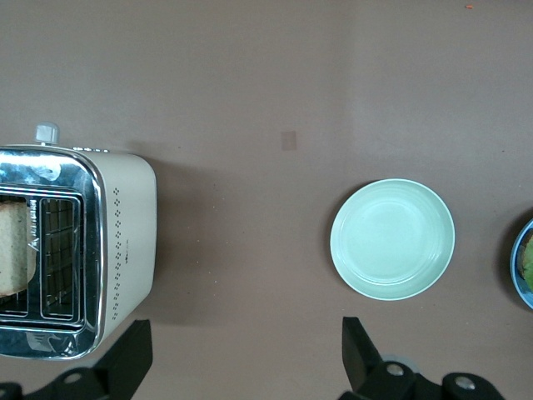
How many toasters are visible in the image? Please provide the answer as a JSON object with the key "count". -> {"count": 1}
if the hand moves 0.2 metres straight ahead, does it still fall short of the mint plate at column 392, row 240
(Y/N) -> Y.
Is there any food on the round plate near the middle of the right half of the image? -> No, it is empty.
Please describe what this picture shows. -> The picture shows a toaster holding a slice of bread, a pale green plate, and part of a blue-rimmed dish with food in it on a plain surface, with dark gripper fingers visible along the lower edge.
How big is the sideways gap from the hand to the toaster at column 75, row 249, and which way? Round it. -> Looks like 0.21 metres left.
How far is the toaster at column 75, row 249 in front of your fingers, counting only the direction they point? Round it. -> Still 0.19 metres.
